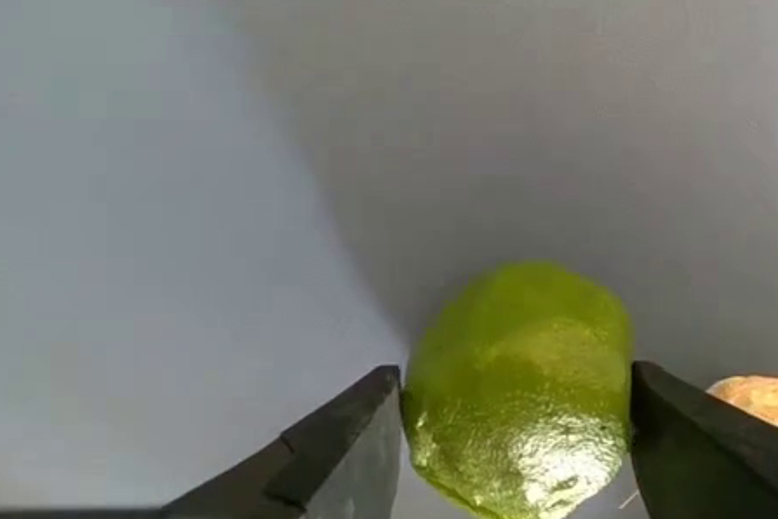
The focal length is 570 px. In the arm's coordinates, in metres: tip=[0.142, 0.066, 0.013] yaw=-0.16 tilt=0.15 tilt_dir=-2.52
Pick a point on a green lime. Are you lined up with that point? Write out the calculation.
Green lime: pixel (521, 397)
Spot straight below the gripper: (521, 391)
Gap right in the picture: about 0.000 m
Gap up in the picture: about 0.007 m
Picture right, in the arm's axes = (cos(yaw), sin(yaw)) = (cos(-0.16), sin(-0.16)) = (0.987, -0.159)
Picture up, in the arm's axes = (-sin(yaw), cos(yaw)) = (0.159, 0.987)
Move = gap right * picture right + gap up * picture up = 0.000 * (0.987, -0.159) + 0.007 * (0.159, 0.987) = (0.001, 0.007) m
New position = tip + move = (0.142, 0.066) + (0.001, 0.007) = (0.143, 0.073) m
Length of the move = sqrt(0.001^2 + 0.007^2) = 0.007 m
Lined up (within 0.02 m)? 0.007 < 0.02, so yes
